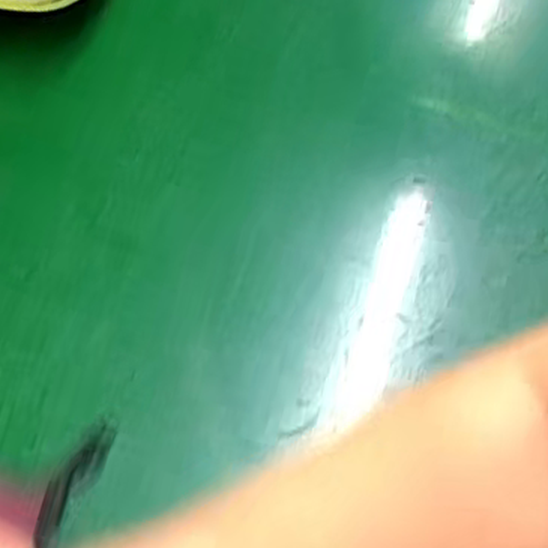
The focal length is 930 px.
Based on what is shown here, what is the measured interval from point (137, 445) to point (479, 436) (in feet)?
0.64

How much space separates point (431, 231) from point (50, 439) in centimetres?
23.2

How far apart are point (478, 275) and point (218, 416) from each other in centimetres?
16.0

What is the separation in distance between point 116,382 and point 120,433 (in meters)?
0.03

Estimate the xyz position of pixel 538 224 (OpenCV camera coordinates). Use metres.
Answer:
(0.146, -0.029, 0.535)

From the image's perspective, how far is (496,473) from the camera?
1.065 feet

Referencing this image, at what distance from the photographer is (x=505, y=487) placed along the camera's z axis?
325 mm

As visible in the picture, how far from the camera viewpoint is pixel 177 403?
0.47 metres

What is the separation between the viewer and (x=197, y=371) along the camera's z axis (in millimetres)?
486

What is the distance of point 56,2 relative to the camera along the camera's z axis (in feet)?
1.74

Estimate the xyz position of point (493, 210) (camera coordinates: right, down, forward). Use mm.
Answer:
(122, -36, 537)

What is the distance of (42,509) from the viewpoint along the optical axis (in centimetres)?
43.9

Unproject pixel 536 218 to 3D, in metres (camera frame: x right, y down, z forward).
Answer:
(0.146, -0.032, 0.537)

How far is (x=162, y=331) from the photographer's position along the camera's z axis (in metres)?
0.50

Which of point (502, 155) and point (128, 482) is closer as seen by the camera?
point (128, 482)

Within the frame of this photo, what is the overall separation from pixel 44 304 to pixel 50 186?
0.247 ft

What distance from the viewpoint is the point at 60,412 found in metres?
0.47

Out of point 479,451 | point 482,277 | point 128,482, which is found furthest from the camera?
point 482,277

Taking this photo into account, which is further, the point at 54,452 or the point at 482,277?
the point at 482,277

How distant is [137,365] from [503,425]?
0.700 feet

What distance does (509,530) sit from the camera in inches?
12.91

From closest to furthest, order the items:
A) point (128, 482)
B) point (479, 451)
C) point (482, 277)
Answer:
point (479, 451) → point (128, 482) → point (482, 277)

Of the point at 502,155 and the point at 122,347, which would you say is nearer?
the point at 122,347
